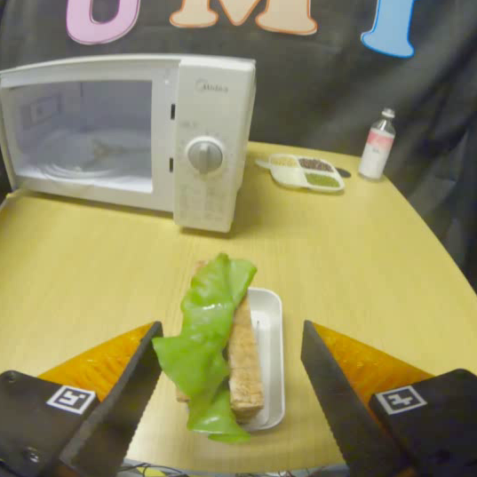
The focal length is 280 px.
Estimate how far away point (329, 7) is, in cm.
51.6
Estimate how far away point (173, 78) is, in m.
0.301
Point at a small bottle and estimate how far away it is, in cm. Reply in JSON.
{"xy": [376, 144], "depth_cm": 60.9}
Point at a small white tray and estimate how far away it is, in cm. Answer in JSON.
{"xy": [272, 345], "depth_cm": 25.2}
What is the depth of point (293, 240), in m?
0.434
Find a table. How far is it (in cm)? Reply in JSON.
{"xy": [67, 284], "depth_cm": 29.7}
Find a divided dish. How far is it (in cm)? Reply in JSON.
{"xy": [306, 172], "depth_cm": 62.5}
